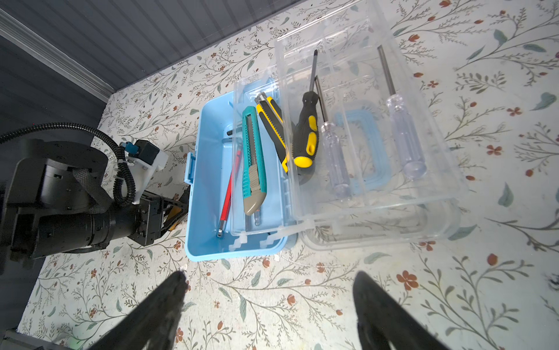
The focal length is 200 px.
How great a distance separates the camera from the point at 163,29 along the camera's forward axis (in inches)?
23.21

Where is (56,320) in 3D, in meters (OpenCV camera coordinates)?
(-0.479, 0.314, 0.438)

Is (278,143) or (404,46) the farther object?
(404,46)

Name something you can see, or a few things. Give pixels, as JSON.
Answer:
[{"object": "clear lid", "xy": [438, 145]}]

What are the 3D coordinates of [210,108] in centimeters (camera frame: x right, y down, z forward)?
(-11.6, -11.5, 38.8)

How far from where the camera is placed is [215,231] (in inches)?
13.55

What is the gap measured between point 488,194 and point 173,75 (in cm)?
74.3

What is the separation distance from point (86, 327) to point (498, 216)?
0.692 m

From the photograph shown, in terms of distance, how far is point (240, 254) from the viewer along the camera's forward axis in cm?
24.1

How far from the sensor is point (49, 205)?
20.5 cm

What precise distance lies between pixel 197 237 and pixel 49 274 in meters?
0.527

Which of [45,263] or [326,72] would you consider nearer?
[326,72]

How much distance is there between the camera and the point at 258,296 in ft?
0.936

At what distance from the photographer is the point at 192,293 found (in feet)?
1.078

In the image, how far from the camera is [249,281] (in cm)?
29.8

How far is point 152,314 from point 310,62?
274mm

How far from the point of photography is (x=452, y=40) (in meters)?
0.302

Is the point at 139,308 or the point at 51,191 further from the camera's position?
the point at 51,191
